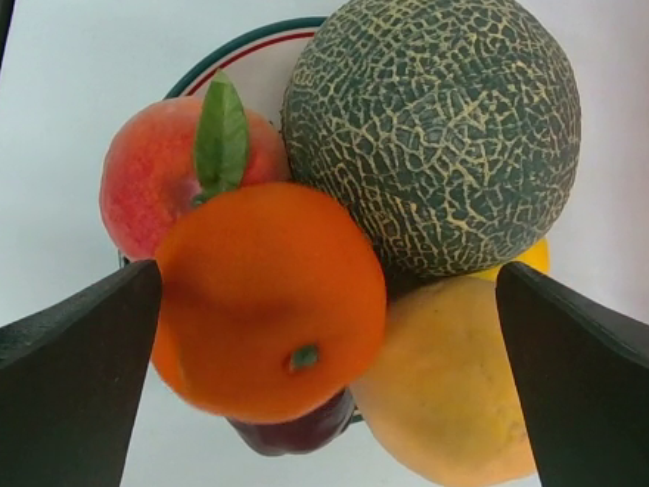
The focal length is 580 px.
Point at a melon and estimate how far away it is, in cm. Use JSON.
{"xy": [432, 111], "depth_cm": 18.2}
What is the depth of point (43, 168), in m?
0.253
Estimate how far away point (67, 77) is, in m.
0.253
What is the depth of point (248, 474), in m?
0.302
